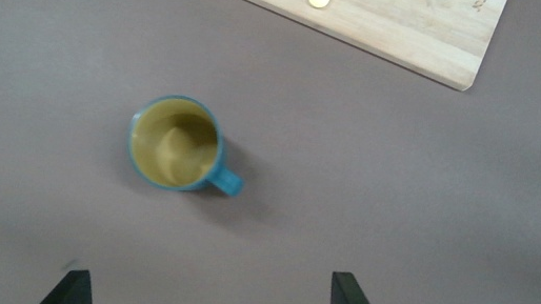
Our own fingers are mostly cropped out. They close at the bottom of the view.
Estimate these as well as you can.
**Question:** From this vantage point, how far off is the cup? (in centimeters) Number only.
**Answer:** 44.3

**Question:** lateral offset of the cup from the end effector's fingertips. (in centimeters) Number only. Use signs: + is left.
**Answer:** +5.6

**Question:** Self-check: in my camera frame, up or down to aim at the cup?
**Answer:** up

